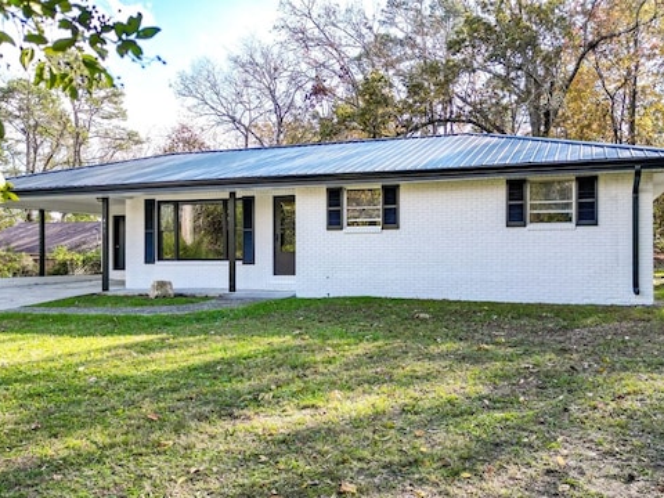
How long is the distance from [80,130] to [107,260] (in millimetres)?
23288

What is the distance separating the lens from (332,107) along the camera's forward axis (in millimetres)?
25490

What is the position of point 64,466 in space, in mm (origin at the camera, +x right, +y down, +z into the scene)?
(-1466, 1197, 3101)

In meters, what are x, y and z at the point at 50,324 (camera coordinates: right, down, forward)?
(-4.26, 1.14, 8.58)

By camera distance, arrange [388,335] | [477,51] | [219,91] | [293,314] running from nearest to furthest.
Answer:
1. [388,335]
2. [293,314]
3. [477,51]
4. [219,91]

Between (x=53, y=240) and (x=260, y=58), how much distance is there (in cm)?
1366

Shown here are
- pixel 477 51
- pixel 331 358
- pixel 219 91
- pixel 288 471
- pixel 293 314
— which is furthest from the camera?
pixel 219 91

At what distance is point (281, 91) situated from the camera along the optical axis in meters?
28.6

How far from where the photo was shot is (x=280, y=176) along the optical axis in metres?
11.3

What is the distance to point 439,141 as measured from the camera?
13659 mm

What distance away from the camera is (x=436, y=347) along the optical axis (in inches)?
240

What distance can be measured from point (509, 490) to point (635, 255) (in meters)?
8.16

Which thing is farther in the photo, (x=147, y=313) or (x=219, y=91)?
(x=219, y=91)

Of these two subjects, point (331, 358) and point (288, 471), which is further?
point (331, 358)

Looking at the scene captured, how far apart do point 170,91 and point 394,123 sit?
43.4 ft

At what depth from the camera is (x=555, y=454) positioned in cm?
310

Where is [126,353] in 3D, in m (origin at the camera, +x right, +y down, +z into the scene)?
(-2.24, 1.14, 6.15)

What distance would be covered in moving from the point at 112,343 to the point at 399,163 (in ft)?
21.5

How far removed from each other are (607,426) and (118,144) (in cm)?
3519

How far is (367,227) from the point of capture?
11.4 metres

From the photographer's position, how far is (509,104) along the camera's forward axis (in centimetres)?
2300

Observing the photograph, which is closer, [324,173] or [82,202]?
[324,173]

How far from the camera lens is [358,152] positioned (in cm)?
1338
